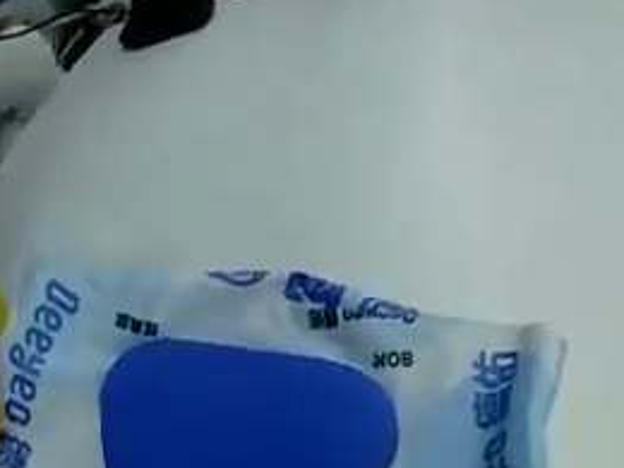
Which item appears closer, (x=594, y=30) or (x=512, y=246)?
(x=512, y=246)

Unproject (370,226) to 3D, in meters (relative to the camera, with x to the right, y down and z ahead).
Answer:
(0.027, -0.003, 0.234)

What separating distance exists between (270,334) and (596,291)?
0.442ft

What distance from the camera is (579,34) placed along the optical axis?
0.37 metres

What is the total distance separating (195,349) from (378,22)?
32.4 centimetres

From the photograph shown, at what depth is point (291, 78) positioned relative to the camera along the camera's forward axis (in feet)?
1.16

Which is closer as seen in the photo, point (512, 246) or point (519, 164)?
point (512, 246)

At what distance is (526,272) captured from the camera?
20.0 cm

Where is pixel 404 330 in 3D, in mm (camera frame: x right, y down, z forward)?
(33, 34, 179)

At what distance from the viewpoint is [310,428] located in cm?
15.8

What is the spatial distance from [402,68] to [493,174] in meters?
0.13

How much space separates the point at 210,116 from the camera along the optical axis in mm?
334

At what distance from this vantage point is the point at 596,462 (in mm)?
138

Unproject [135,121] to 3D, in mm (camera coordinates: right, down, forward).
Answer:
(-136, -82, 354)

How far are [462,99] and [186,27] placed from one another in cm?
29.6

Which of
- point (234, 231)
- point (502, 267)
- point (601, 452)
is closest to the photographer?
point (601, 452)

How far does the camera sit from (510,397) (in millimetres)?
147

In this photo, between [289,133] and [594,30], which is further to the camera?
[594,30]

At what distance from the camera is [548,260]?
0.665 ft

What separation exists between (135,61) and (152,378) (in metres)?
0.35

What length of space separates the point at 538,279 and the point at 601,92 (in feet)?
0.61

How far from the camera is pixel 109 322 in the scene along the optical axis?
0.21 meters

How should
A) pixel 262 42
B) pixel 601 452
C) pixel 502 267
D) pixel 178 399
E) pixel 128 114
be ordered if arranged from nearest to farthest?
pixel 601 452 < pixel 178 399 < pixel 502 267 < pixel 128 114 < pixel 262 42
